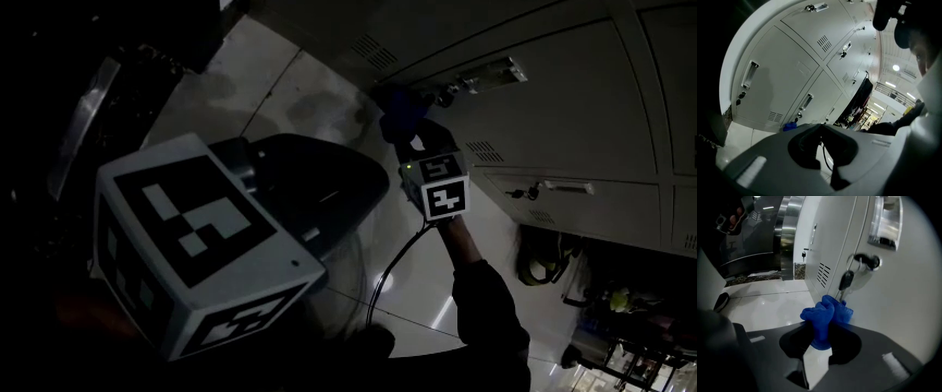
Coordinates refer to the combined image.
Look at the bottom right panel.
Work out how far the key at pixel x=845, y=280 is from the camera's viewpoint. 6.2 centimetres
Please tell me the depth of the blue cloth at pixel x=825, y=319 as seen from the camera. 8.9 centimetres
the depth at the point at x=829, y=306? 10.6 centimetres
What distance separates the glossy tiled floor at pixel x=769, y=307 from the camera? 18.7 centimetres
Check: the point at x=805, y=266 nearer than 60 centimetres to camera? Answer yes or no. yes
